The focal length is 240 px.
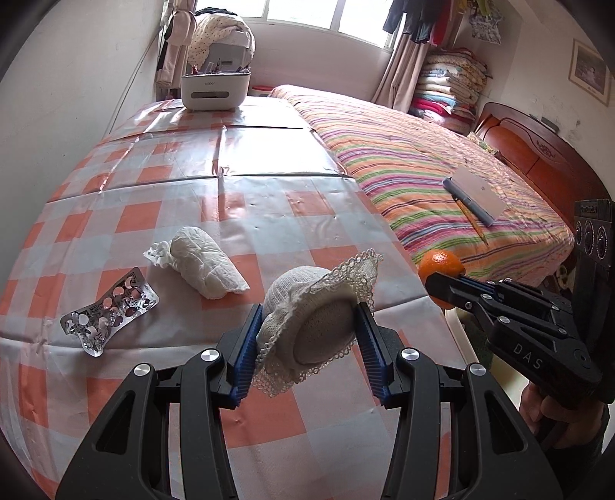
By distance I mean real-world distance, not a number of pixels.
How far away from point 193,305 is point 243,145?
34.2 cm

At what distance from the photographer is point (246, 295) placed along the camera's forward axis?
0.199 metres

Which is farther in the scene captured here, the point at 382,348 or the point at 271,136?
the point at 271,136

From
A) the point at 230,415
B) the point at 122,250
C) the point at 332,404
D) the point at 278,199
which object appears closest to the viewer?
the point at 230,415

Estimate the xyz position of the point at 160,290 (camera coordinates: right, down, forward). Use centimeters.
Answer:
(-13.2, 3.4, 18.0)

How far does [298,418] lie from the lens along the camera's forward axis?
136 millimetres

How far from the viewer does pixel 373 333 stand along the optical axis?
0.092 metres

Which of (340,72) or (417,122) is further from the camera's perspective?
(340,72)

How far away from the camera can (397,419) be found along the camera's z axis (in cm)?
14.2

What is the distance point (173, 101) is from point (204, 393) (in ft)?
3.077

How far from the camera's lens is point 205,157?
35.9 centimetres

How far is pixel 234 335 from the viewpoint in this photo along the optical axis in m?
0.090

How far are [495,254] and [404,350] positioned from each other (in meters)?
0.440

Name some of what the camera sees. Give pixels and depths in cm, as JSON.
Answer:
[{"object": "blister pack", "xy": [109, 312], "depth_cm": 14.7}, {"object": "crumpled tissue", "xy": [208, 267], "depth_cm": 17.8}]

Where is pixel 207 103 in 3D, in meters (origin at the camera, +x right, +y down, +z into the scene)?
(-0.288, -0.426, 0.532)

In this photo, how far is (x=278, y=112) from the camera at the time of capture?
633 mm

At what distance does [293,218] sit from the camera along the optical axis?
285mm

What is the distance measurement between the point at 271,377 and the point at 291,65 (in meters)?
2.760
